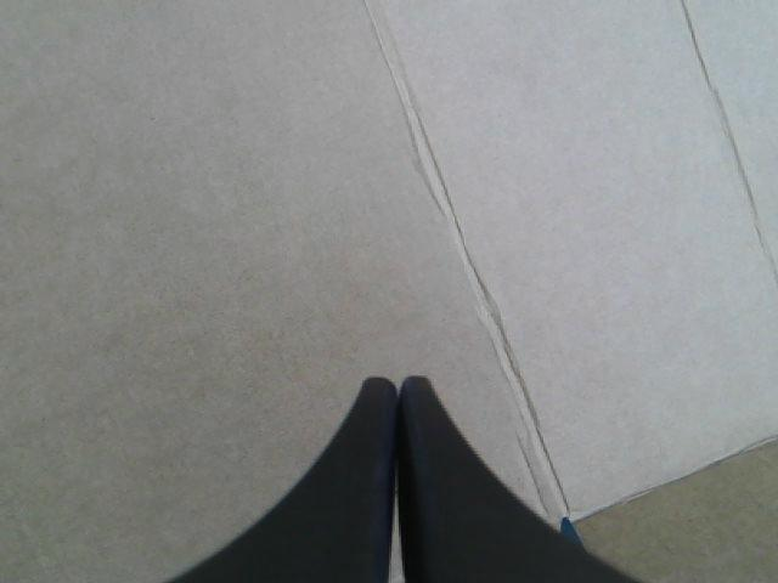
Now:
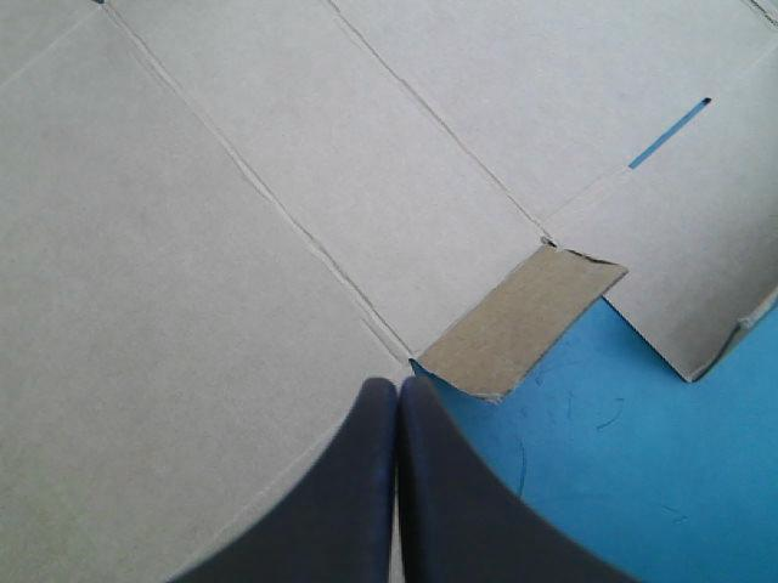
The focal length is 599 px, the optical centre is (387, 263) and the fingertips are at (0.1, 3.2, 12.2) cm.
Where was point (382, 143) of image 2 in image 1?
[644, 184]
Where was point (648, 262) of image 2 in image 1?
out of view
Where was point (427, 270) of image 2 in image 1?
[635, 401]
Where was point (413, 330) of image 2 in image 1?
[583, 480]
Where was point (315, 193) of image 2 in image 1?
[515, 227]
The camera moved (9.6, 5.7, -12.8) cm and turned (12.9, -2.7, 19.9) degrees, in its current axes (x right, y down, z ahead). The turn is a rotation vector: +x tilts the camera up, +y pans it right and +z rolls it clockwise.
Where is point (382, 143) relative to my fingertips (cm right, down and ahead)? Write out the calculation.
In image 1: (644, 184)
Lens distortion: small
Corrected for the turn = (644, 184) rotated by (-12.9, 2.7, -19.9) degrees = (653, 229)
Disparity in x = 653 - 382 = 271 px
Pixels from centre = 653 - 387 = 266 px
Depth = (focal length * move right - pixels from centre * move ahead) / disparity = (599 * 9.6 - 266 * (-12.8)) / 271 = (5750.4 - (-3404.8)) / 271 = 9155.2 / 271 = 33.8 cm
Right of the camera = (x - centre x) * depth / focal length = (382 - 387) * 33.8 / 599 = -0.3 cm
Down from the camera = (y - centre y) * depth / focal length = (143 - 263) * 33.8 / 599 = -6.8 cm
Offset = (right, down, depth) - fingertips = (-0.3, -6.8, 33.8) - (0.1, 3.2, 12.2) = (-0.4, -10.0, 21.6) cm
Would the fingertips close on that exact spot? no
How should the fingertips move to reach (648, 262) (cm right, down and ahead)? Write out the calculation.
In image 1: out of view, so can't triangulate
Depth by eye ≈ 32.4 cm
Right of the camera = (x - centre x) * depth / focal length = (648 - 387) * 32.4 / 599 = 14.1 cm
Down from the camera = (y - centre y) * depth / focal length = (262 - 263) * 32.4 / 599 = -0.1 cm
Offset = (right, down, depth) - fingertips = (14.1, -0.1, 32.4) - (0.1, 3.2, 12.2) = (14.0, -3.3, 20.2) cm
Would the fingertips close on that exact spot? no
